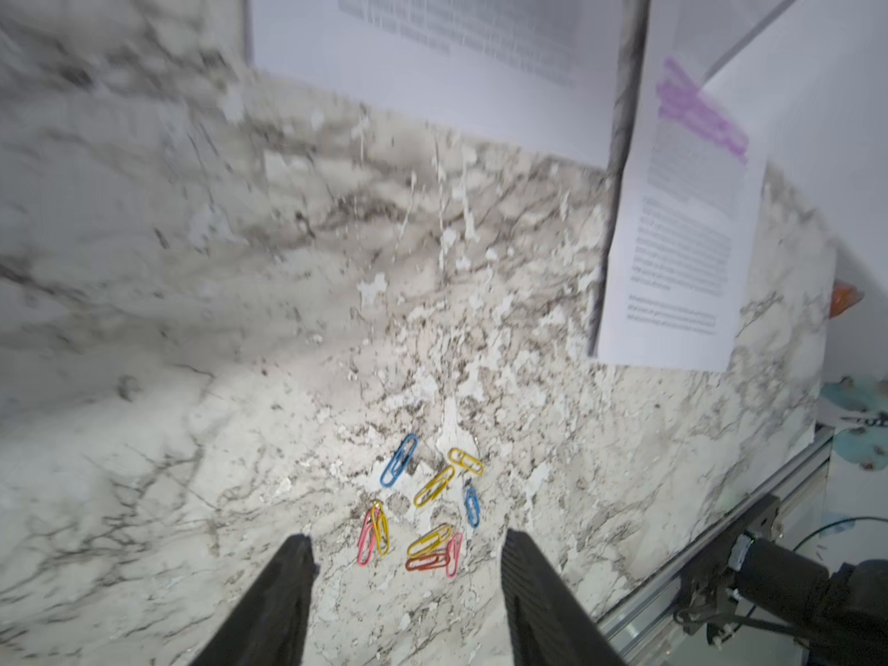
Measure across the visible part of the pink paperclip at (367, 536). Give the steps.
Physical size ~ 2.8 cm
Edge pixels: (365, 566), (369, 510)
Size in the image = sqrt((369 - 365)**2 + (566 - 510)**2) = 56 px
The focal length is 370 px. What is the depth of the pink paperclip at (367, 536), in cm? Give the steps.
Distance = focal length * physical size / size in the image = 370 * 2.8 / 56 = 18.5 cm
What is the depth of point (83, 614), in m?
0.134
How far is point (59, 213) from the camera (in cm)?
11.8
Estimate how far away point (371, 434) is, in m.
0.180
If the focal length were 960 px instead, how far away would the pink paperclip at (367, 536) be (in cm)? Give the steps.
Distance = focal length * physical size / size in the image = 960 * 2.8 / 56 = 48.0 cm
